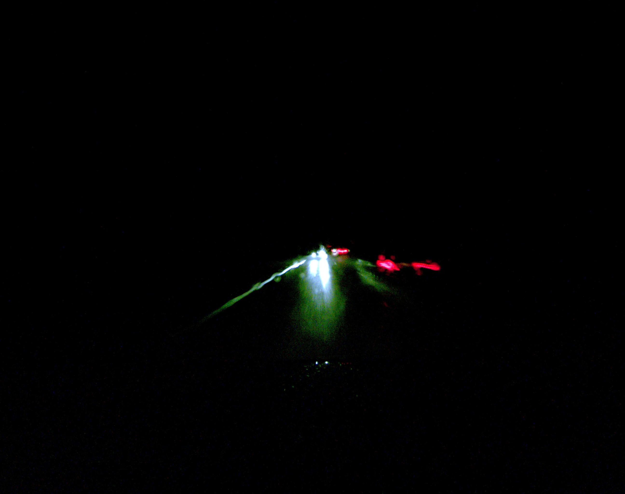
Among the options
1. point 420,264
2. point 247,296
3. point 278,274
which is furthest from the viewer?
point 278,274

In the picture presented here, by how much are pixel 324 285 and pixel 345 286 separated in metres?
0.92

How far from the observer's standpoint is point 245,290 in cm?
804

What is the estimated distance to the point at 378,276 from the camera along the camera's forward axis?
8.00 metres

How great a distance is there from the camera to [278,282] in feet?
37.0

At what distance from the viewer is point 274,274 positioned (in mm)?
13096

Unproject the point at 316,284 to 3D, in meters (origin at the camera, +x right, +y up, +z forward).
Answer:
(0.13, -1.62, 10.25)

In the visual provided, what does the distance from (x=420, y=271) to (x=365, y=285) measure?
3303 millimetres

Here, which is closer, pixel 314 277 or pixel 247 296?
pixel 247 296

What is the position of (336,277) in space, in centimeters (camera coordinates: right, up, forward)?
(126, -155, 1235)

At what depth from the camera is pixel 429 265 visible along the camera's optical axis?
20.0 ft

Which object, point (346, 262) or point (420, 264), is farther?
point (346, 262)

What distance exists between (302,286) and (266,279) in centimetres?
266

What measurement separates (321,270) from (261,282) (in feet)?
21.4

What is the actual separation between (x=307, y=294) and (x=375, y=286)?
2.91 m

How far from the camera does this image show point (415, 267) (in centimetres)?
626

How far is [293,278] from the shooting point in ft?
41.6

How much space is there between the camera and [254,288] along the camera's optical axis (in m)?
8.93

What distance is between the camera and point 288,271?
1661cm

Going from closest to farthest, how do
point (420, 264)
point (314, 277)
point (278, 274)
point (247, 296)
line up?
point (420, 264), point (247, 296), point (314, 277), point (278, 274)

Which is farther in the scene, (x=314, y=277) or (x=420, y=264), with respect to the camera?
(x=314, y=277)

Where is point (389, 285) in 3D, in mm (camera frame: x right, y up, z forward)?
(2492, -1192, 7252)

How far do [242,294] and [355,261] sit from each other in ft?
63.7
